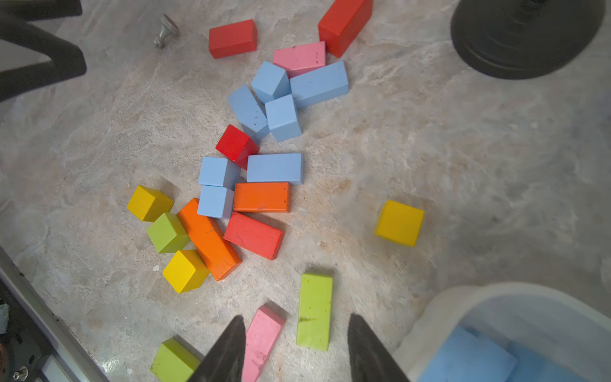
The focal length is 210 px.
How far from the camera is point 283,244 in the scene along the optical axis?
0.233 m

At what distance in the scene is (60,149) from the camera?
1.117 ft

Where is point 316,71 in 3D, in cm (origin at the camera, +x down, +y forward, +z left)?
(-13.8, 24.0, -2.2)

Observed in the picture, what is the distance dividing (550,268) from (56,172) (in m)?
0.615

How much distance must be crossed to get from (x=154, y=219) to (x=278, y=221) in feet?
0.499

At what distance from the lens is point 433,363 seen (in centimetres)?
16.0

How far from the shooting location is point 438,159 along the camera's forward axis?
0.693 feet

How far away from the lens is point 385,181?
0.719 ft

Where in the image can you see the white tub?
(439, 317)

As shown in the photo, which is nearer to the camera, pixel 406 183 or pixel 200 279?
pixel 406 183

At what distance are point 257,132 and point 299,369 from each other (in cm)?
23.4

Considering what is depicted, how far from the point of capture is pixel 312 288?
20.4 centimetres

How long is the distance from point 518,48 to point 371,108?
132mm

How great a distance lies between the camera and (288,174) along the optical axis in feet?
0.752

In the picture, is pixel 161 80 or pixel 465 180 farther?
pixel 161 80

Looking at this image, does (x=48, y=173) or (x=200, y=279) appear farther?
(x=48, y=173)

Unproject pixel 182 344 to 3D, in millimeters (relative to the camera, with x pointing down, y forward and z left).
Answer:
(149, 241, 128)

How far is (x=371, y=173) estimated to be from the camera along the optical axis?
0.224 metres
